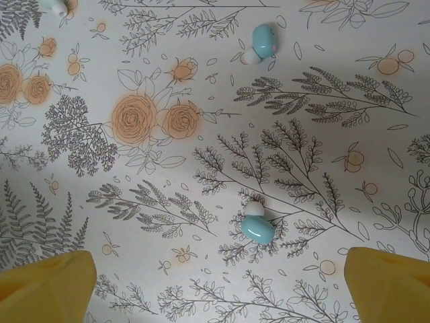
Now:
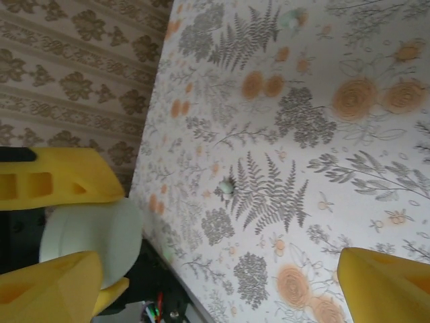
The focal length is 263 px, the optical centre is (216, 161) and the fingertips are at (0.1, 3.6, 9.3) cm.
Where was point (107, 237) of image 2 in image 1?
out of view
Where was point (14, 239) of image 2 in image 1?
out of view
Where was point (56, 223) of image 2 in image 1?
out of view
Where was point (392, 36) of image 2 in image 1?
[169, 50]
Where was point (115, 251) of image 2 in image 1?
out of view
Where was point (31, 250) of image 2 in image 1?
out of view
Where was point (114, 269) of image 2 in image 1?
out of view
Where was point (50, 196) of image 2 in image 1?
out of view
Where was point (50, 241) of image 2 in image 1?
out of view
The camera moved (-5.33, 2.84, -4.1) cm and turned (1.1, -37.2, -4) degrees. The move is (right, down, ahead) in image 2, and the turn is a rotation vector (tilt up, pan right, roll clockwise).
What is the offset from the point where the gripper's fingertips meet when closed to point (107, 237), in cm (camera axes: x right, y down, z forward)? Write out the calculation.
Same point in image 1: out of view, so can't triangulate
Depth ~ 10.3 cm
Right of the camera = (x - centre x) * depth / focal length = (107 - 216) * 10.3 / 263 = -4.3 cm
Down from the camera = (y - centre y) * depth / focal length = (237 - 161) * 10.3 / 263 = 3.0 cm
From the fingertips = (right, down, depth) - fingertips = (-4.3, 3.0, 10.3) - (0.1, 3.6, 9.3) = (-4.4, -0.6, 1.0) cm
Between the fingers? maybe
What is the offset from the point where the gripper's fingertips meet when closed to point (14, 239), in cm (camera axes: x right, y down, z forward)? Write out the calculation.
Same point in image 1: out of view, so can't triangulate
Depth ~ 14.8 cm
Right of the camera ~ -11.6 cm
Down from the camera ~ 4.5 cm
From the fingertips = (right, down, depth) - fingertips = (-11.6, 4.5, 14.8) - (0.1, 3.6, 9.3) = (-11.7, 0.9, 5.5) cm
Between the fingers? no
